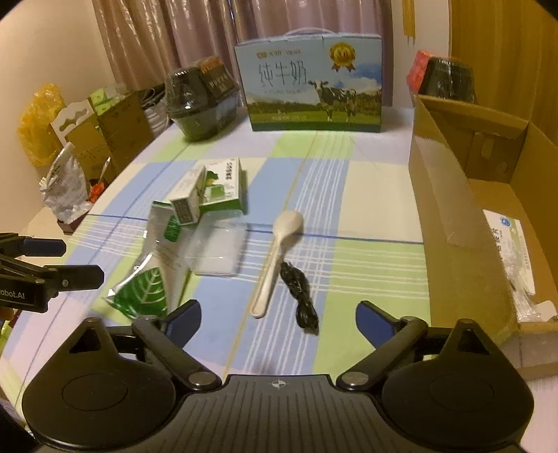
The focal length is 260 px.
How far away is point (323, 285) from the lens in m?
0.270

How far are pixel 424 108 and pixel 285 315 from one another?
0.953ft

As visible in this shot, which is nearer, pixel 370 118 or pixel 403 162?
pixel 403 162

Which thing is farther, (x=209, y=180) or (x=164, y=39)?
(x=164, y=39)

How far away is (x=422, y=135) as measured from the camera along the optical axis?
0.901 feet

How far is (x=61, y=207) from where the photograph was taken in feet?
2.860

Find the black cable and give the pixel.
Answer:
[300, 300]

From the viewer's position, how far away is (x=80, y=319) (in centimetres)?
27.3

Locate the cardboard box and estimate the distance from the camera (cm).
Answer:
[443,195], 20.5 cm

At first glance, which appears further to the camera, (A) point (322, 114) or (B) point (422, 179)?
(A) point (322, 114)

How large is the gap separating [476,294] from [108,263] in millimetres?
440

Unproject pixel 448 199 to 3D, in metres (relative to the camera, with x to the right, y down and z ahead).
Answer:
(0.150, -0.037, 0.193)

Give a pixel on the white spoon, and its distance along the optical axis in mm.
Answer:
[277, 258], 296 mm

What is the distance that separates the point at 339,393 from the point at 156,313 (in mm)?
248

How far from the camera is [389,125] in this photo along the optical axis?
491 mm

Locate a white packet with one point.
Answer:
(513, 251)

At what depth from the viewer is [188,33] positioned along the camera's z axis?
110.8 centimetres

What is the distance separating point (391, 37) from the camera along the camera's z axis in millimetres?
934

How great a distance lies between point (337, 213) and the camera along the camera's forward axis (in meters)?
0.339

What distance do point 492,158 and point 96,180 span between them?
145.5cm

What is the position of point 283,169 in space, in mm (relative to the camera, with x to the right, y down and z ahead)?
(10, -120, 424)
